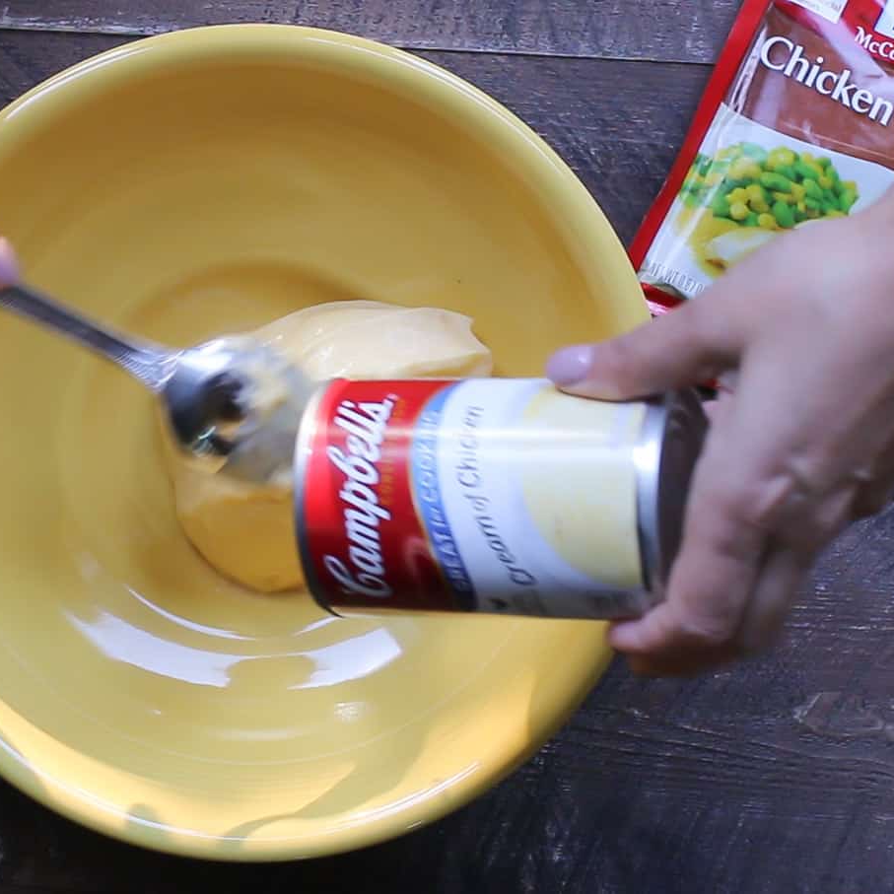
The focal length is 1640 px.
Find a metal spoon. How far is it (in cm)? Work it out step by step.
Position in the image: (197, 389)
Opposite edges: (4, 290), (294, 437)
Size in the image = √((294 − 4)² + (437 − 290)²) = 325 px
Real size ≈ 10.0 cm
Depth = focal length × real size / size in the image = 1640 × 10.0 / 325 = 50.5 cm
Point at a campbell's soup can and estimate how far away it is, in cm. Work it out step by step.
Position in the image: (491, 496)
Opposite edges: (298, 496), (684, 496)
Size in the image = 684 − 298 = 386 px
Real size ≈ 10.1 cm
Depth = focal length × real size / size in the image = 1640 × 10.1 / 386 = 42.9 cm
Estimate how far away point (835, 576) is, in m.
0.586
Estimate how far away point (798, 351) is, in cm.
42.3
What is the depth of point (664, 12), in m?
0.596
